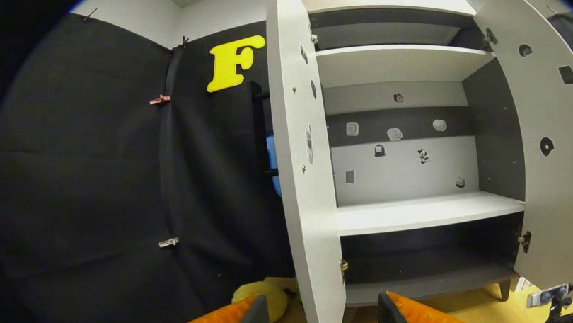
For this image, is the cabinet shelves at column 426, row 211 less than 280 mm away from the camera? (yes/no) No.
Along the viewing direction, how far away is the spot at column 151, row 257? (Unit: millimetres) 714
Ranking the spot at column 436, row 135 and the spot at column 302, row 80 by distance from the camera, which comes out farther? spot at column 436, row 135
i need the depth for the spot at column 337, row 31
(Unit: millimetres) 573
